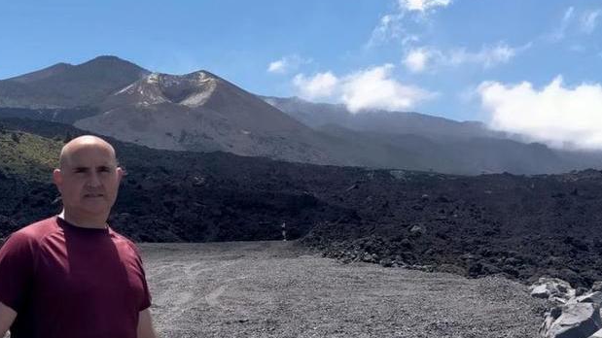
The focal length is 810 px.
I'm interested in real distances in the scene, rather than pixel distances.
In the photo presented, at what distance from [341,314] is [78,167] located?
898 cm

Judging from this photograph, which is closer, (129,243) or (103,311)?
(103,311)

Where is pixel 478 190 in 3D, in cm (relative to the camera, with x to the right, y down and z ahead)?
(749, 93, 3435)

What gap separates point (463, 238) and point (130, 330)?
755 inches

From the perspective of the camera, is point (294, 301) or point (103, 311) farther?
point (294, 301)

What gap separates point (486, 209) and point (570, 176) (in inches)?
662

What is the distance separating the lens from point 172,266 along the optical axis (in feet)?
55.9

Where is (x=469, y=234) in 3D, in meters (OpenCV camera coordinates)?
(4.69, 1.84, 22.74)

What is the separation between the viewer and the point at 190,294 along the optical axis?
13.3 metres

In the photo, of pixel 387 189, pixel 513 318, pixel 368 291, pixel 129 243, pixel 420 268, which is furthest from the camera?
pixel 387 189

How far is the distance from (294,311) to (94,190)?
29.9 ft

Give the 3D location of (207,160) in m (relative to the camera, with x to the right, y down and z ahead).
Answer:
(-5.24, -0.45, 45.22)

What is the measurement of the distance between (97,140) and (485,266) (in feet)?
46.6

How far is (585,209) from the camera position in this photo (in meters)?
28.5

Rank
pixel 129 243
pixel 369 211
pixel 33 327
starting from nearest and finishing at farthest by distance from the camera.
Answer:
pixel 33 327 < pixel 129 243 < pixel 369 211

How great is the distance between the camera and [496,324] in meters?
10.5

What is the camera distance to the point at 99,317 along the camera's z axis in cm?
267

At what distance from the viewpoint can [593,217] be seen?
27.1m

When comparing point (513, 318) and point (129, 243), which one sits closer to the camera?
point (129, 243)

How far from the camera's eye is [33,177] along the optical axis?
3247cm

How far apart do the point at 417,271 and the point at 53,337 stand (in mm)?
14115

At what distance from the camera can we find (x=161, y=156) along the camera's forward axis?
147 feet

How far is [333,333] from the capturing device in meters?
10.2
